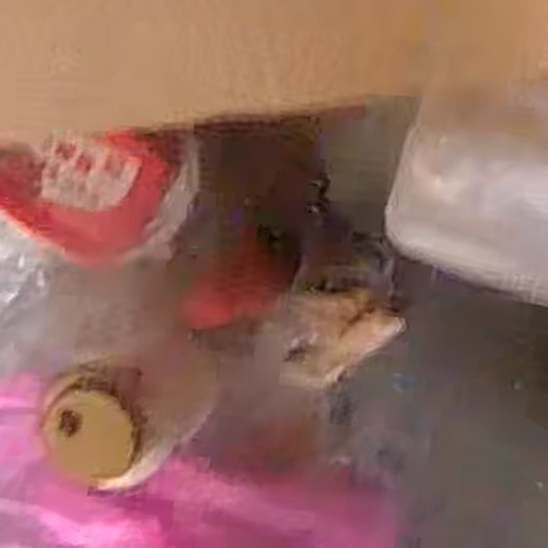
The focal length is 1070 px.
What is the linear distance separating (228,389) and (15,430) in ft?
0.736

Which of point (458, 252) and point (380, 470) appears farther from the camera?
point (380, 470)

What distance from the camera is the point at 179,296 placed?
3.439ft

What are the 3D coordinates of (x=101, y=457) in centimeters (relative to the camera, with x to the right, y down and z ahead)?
(-16.9, 18.1, 108.4)

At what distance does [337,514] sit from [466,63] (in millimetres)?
517

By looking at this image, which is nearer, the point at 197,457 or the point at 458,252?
the point at 458,252

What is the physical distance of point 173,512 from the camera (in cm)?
111.0

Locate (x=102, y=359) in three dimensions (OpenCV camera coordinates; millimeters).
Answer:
(-171, 85, 1096)

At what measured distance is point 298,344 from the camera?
1.074 meters

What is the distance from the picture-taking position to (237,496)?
43.36 inches

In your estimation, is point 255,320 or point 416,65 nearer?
point 416,65

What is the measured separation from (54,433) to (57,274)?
163 mm

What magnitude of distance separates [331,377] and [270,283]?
11.2 centimetres

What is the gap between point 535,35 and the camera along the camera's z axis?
0.766 meters

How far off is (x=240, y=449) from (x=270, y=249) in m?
0.207

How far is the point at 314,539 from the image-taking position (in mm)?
1098

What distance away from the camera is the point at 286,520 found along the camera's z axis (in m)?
1.103

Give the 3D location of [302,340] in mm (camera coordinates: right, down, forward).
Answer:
(29, 66, 1071)

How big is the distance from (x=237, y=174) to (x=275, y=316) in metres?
0.149

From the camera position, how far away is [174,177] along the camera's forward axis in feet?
3.124

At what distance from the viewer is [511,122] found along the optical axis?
2.589 feet
